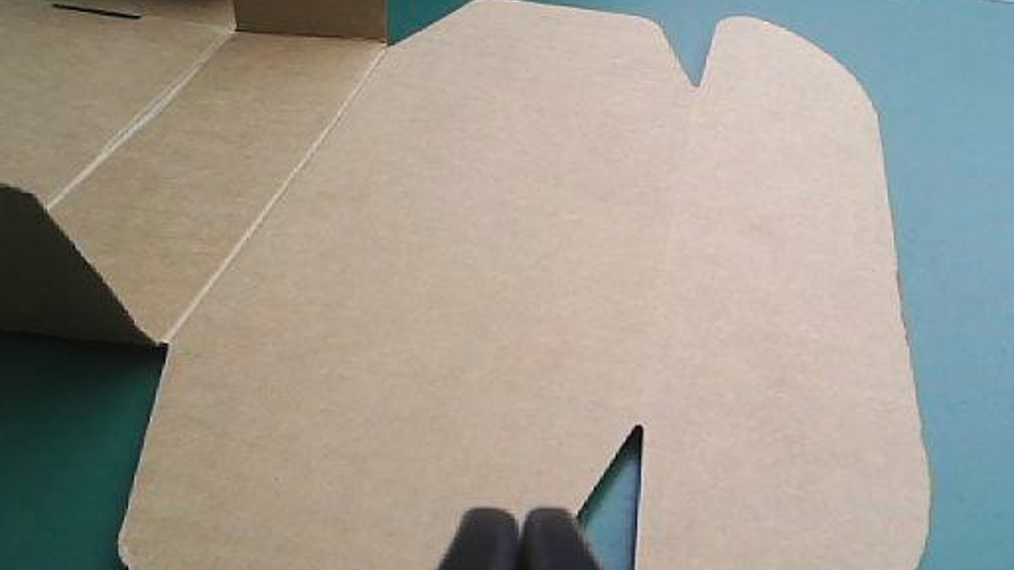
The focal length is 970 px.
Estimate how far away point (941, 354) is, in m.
0.393
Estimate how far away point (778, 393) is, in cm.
37.1
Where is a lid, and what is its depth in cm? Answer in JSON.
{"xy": [529, 249], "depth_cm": 43.3}
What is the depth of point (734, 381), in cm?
37.4
